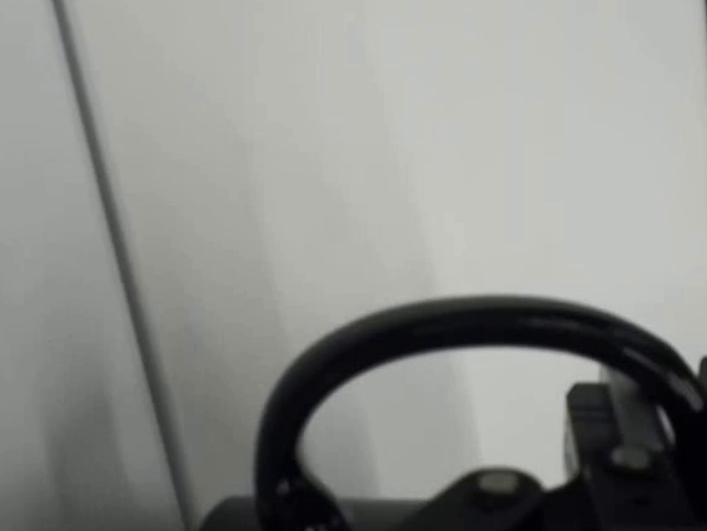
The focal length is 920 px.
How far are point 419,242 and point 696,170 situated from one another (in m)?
0.200

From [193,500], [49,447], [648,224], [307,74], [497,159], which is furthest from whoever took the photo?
[648,224]

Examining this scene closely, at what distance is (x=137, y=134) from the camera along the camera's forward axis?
0.202 meters

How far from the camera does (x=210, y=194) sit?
0.704ft

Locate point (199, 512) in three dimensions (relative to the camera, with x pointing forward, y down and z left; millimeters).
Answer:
(207, 54, 33)

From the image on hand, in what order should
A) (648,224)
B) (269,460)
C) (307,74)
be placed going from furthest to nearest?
(648,224) > (307,74) > (269,460)

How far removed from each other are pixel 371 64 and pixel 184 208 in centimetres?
7.3

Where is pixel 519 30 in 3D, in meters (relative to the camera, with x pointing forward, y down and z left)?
(0.304, -0.078, -0.055)

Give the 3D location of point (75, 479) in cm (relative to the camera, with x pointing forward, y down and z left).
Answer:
(18.8, 4.2, 5.3)

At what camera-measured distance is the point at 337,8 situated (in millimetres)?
246

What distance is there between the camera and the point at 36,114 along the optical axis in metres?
0.188

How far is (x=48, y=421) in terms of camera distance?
18.5 cm

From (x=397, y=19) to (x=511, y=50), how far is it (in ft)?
0.178

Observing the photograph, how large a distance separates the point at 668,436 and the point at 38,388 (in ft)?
0.384

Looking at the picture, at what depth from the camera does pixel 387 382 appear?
251 millimetres

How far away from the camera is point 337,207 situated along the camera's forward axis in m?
0.242

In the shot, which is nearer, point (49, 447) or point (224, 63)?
point (49, 447)

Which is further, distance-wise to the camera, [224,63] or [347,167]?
[347,167]

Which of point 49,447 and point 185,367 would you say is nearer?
point 49,447

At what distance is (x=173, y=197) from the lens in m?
0.208

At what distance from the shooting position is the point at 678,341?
0.384m

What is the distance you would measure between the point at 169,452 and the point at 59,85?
3.05 inches
